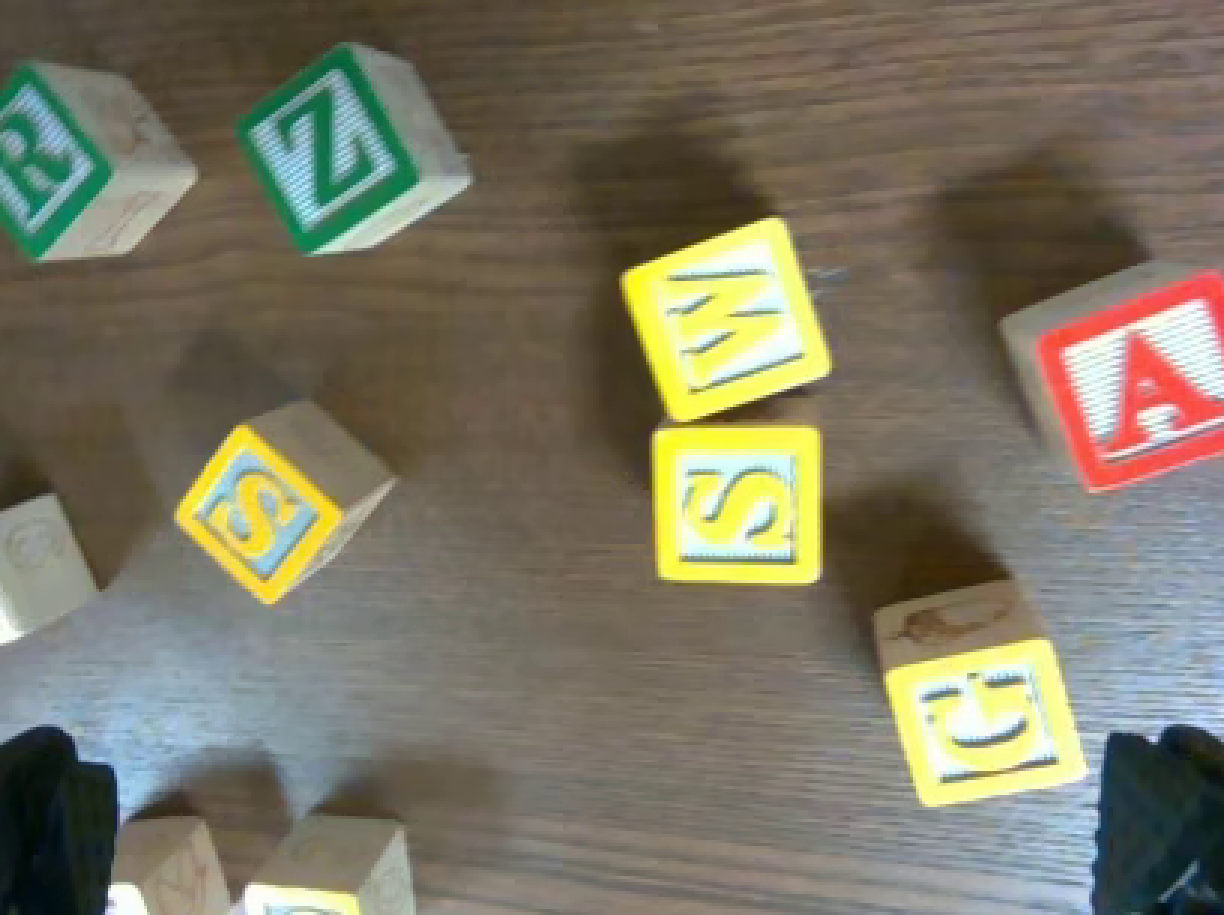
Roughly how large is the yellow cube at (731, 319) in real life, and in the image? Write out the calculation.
Actual size ≈ 3.0 cm
Endpoints: (646, 348), (807, 294)
Size in the image = √((807 − 646)² + (348 − 294)²) = 170 px
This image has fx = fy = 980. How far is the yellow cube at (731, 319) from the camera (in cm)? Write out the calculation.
Distance = focal length × actual size / size in the image = 980 × 3.0 / 170 = 17.3 cm
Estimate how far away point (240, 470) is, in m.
0.207
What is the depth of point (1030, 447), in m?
0.197
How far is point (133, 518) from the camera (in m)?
0.254
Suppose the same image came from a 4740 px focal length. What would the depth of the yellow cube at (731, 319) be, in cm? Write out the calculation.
Distance = focal length × actual size / size in the image = 4740 × 3.0 / 170 = 83.6 cm
